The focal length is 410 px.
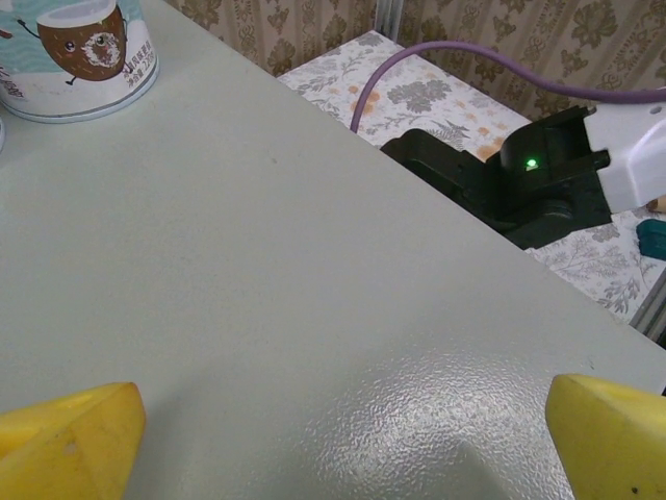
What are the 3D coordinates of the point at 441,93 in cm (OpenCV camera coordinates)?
(20.1, -30.1, 77.2)

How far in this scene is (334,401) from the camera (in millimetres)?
119

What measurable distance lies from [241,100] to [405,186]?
9.0cm

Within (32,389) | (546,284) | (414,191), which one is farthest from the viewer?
(414,191)

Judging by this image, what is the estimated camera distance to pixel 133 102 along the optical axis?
18.8 centimetres

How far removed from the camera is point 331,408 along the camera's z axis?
0.118 metres

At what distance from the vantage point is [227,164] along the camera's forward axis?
16.9 centimetres

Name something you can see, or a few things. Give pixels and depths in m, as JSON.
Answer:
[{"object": "coconut cartoon label", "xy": [73, 47], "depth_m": 0.158}]

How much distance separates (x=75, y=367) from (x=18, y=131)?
0.118 m

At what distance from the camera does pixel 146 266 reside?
0.141m

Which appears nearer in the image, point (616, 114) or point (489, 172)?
point (616, 114)

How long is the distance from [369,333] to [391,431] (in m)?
0.030

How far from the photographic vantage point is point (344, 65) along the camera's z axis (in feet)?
2.650

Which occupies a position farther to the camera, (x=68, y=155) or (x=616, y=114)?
(x=616, y=114)

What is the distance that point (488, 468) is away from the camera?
111 mm

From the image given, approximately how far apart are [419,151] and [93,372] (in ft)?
0.784

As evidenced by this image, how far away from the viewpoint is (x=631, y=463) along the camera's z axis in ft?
0.226

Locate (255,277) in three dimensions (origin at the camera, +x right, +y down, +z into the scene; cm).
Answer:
(-2.8, 0.9, 14.0)
